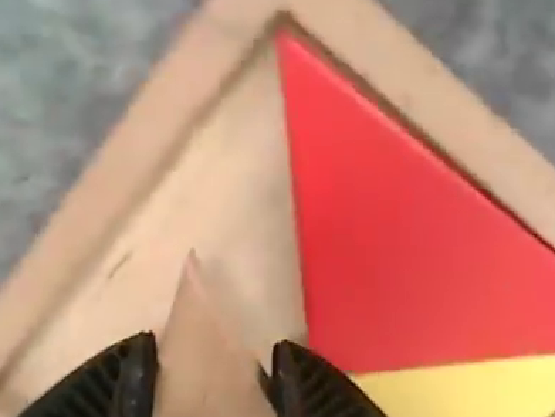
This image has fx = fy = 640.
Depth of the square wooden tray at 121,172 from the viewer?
approximately 11.6 centimeters
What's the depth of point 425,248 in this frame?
approximately 12.8 centimeters
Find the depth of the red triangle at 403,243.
approximately 12.7 centimeters
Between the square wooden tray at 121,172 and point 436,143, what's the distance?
approximately 5.7 centimeters
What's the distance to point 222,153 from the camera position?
approximately 12.4 centimeters
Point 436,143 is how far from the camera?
approximately 12.1 centimeters
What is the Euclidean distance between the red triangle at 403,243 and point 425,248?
approximately 0.4 centimeters
